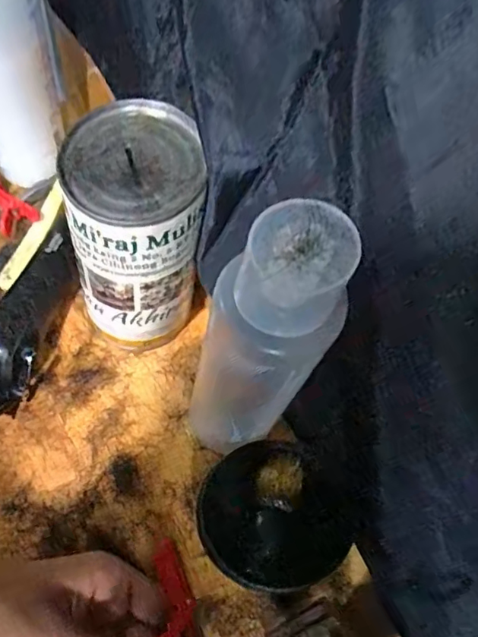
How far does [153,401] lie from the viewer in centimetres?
38.5

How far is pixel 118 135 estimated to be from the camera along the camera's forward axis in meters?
0.324

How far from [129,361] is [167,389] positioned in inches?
1.57

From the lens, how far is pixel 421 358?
1.067 feet

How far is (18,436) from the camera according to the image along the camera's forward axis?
350 mm

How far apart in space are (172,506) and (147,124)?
24.3 centimetres

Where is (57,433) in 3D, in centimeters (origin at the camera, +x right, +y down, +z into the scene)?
(-14.1, 8.7, 35.8)

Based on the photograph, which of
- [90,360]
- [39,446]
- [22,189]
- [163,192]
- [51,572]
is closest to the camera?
[51,572]

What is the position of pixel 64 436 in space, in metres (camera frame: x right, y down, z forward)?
(-0.135, 0.090, 0.358)

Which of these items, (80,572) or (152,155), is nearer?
(80,572)

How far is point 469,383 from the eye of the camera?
32.1cm

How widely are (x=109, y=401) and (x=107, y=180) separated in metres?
0.158

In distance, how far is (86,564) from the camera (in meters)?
0.204

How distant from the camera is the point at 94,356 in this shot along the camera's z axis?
0.398m

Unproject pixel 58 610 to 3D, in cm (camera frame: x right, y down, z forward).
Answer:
(-7.6, 12.3, 17.8)

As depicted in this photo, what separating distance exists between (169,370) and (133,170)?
15.2 cm

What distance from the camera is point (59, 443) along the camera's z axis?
354mm

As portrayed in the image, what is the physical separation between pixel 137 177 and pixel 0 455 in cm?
21.2

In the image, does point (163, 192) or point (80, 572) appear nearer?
point (80, 572)

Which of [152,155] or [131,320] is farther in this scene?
[131,320]

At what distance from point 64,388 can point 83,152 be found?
165 millimetres

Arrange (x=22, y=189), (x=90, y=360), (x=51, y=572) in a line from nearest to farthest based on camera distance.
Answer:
(x=51, y=572), (x=90, y=360), (x=22, y=189)

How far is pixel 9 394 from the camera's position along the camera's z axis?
0.354 m
